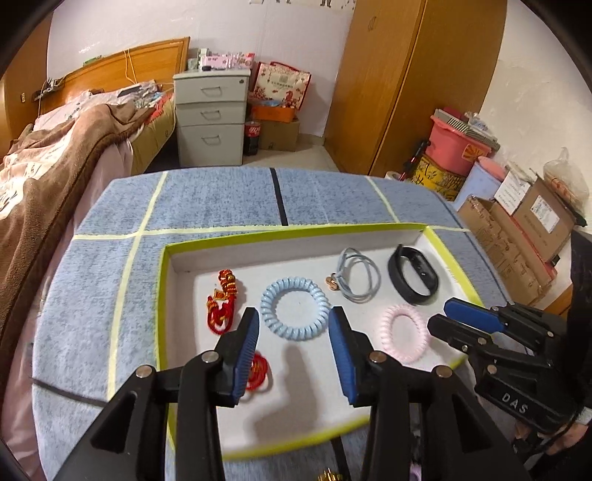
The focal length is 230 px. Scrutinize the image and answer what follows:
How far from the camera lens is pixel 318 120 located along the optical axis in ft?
4.991

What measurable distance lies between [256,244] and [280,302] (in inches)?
2.02

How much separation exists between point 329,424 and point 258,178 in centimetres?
28.1

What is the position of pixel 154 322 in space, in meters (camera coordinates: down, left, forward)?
(0.052, 0.107, 0.147)

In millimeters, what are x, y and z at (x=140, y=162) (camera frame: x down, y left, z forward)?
(-361, 597, 695)

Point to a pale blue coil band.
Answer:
[295, 313]

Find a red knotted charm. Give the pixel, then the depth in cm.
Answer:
(222, 303), 15.9 cm

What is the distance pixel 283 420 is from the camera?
0.119 m

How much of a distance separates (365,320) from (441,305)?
102 millimetres

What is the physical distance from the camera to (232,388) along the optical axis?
0.216 feet

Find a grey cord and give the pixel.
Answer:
(357, 278)

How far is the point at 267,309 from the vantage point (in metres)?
0.167

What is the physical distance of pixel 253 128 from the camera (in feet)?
4.034

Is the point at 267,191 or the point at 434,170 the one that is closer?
the point at 267,191

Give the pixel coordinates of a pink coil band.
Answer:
(405, 332)

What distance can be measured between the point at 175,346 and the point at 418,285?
0.759ft

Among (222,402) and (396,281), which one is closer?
(222,402)

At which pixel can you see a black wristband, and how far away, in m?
[413,275], 0.221 m

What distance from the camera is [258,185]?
0.278m

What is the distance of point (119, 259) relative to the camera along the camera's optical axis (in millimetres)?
173

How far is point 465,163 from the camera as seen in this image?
75.6 centimetres

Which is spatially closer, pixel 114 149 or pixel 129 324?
pixel 129 324
